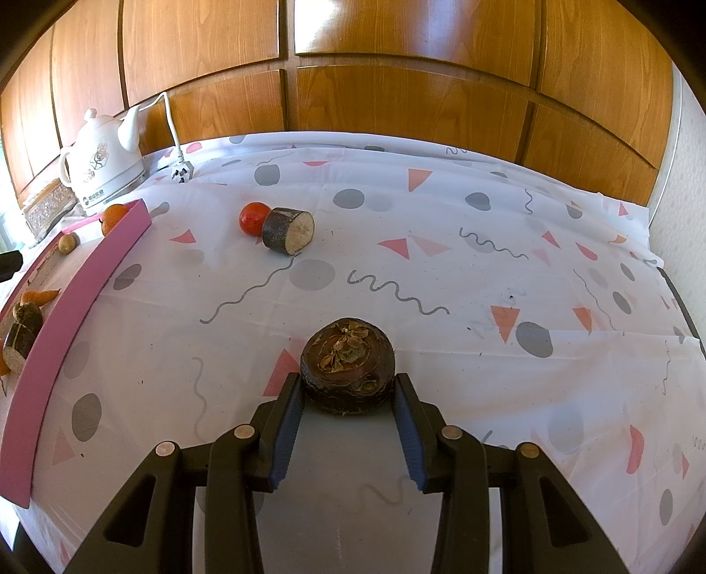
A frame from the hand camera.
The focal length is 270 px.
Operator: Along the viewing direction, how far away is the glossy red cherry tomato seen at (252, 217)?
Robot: about 197 mm
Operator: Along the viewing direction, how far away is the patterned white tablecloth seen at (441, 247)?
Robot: about 204 mm
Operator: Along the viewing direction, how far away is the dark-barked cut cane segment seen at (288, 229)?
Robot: about 175 mm
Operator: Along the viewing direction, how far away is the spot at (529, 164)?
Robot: about 332 mm
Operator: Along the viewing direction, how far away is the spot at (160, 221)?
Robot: about 226 mm
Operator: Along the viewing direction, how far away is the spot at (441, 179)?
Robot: about 249 mm
